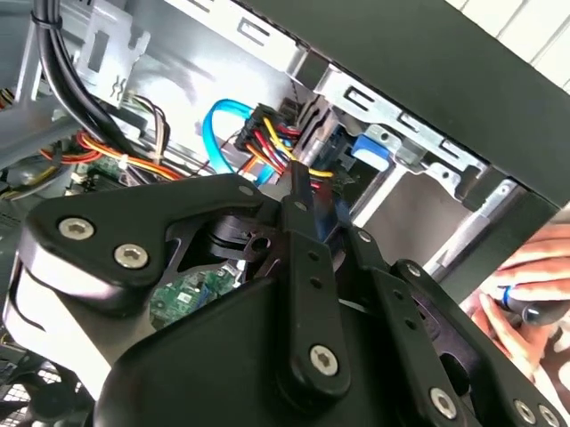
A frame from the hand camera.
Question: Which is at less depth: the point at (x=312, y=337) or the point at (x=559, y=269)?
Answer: The point at (x=312, y=337).

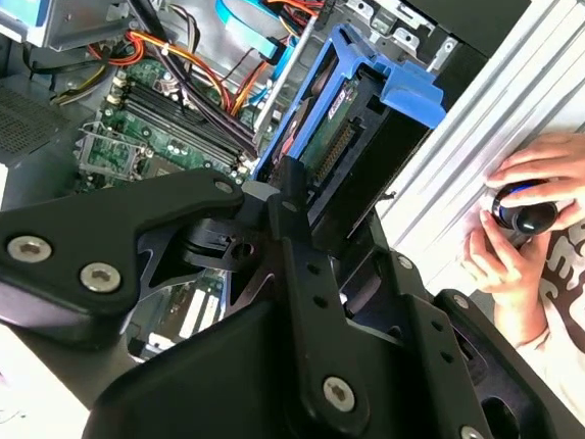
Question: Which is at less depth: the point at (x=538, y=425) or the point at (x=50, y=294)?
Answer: The point at (x=50, y=294).

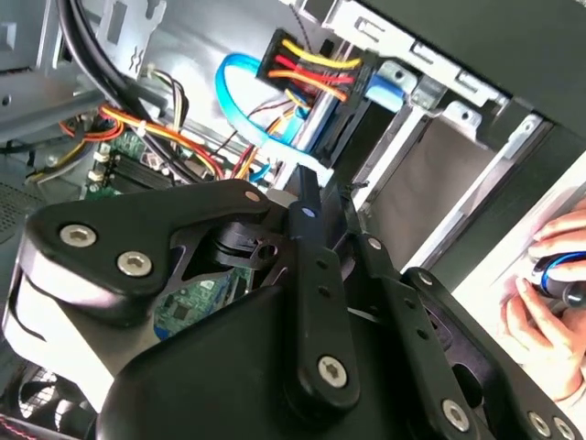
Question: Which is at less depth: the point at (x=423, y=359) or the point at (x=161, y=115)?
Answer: The point at (x=423, y=359).

